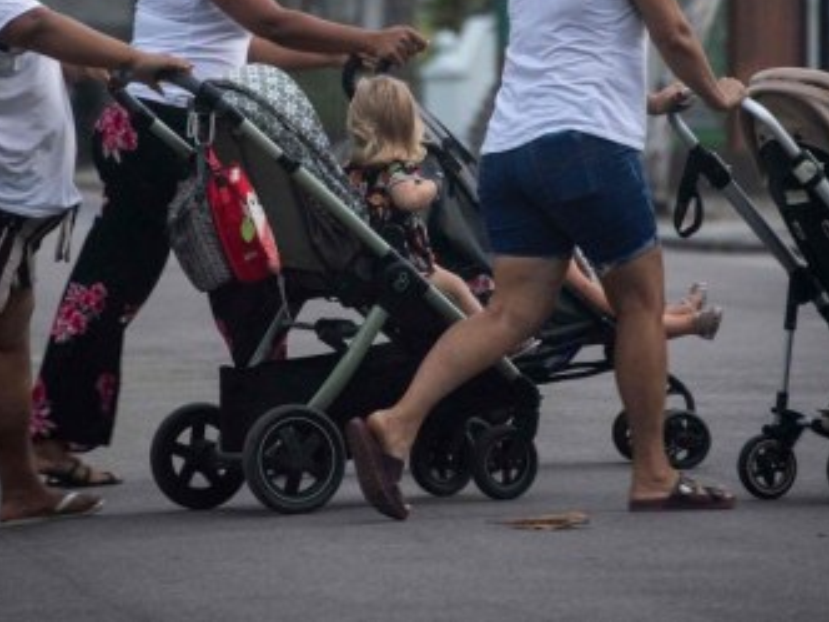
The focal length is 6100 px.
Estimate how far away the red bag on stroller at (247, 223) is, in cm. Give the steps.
Edges: (210, 147), (259, 282)
True span ≈ 36.6 cm
Span in the image = √((259 - 210)² + (282 - 147)²) = 144 px
Distance = focal length · true span / span in the image = 6100 · 36.6 / 144 = 1550.4 cm
